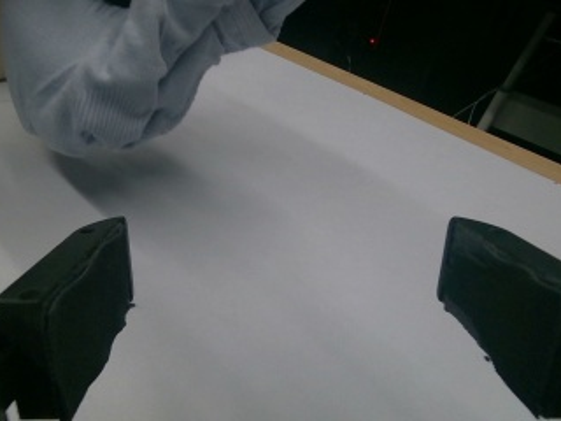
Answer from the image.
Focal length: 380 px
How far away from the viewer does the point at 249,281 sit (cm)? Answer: About 20.1cm.
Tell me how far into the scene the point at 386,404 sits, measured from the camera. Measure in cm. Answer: About 16.6cm.
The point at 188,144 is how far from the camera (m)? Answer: About 0.290m.
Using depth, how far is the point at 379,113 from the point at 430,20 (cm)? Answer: About 143.0cm.
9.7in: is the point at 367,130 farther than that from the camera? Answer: Yes.
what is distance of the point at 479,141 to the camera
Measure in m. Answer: About 0.442m.
